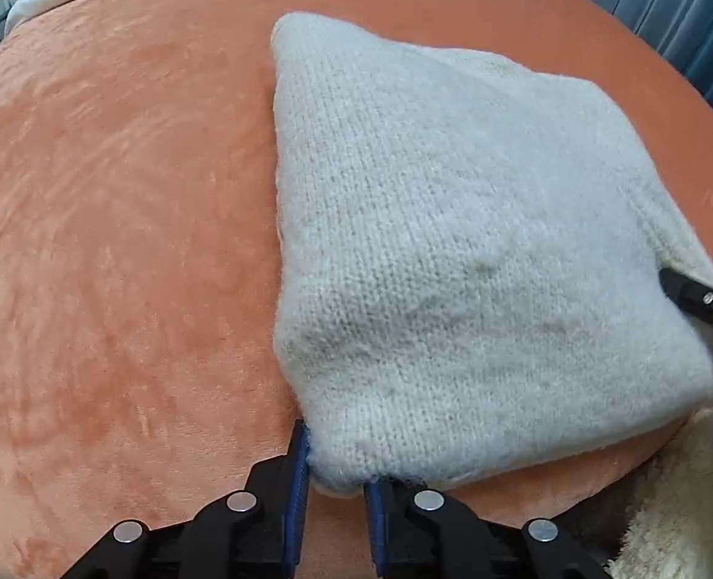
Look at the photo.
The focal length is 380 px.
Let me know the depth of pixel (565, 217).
0.132 meters
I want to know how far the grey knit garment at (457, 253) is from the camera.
0.106 meters
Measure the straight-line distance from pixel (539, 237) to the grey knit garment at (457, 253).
0.038 meters
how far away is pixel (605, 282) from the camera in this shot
0.126 meters
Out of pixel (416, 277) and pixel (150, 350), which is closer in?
pixel (416, 277)
